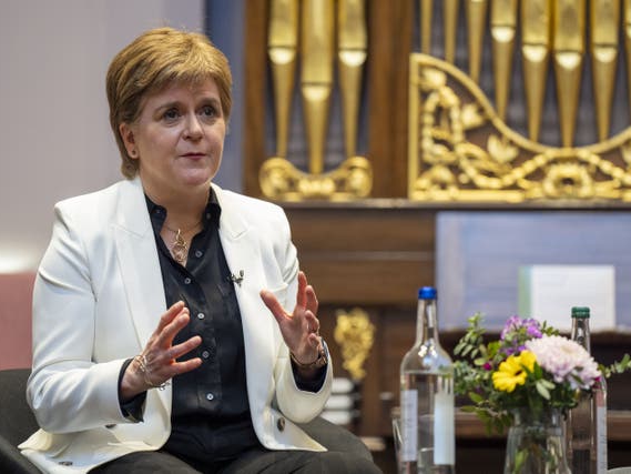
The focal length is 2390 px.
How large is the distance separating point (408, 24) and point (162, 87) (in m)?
5.22

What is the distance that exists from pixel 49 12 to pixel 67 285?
299cm

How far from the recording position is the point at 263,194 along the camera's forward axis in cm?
988

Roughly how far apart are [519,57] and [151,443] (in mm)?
5839

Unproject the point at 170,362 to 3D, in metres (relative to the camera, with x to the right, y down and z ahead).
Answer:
(-0.24, 0.21, 4.01)

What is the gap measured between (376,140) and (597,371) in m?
6.14

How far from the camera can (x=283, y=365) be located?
4731 mm

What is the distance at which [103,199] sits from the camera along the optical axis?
15.8ft

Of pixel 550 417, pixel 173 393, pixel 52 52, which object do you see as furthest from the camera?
pixel 52 52

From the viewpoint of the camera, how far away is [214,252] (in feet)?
16.0

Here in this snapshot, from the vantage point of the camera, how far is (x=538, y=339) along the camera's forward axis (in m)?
3.87

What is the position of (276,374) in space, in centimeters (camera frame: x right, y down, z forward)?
(-8, 27, 477)

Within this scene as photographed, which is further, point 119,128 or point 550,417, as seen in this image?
point 119,128

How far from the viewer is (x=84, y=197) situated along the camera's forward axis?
482 cm

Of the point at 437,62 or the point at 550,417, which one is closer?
the point at 550,417

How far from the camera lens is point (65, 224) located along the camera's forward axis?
4.66 meters

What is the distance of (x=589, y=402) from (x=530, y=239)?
17.9 feet

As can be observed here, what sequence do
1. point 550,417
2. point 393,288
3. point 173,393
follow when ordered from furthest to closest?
1. point 393,288
2. point 173,393
3. point 550,417

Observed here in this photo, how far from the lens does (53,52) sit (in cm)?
738

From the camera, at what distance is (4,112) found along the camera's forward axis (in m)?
7.17

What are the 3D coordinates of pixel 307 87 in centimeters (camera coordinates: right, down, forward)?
(-3, -62, 995)

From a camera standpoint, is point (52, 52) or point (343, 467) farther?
point (52, 52)

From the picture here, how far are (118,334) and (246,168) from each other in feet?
17.7
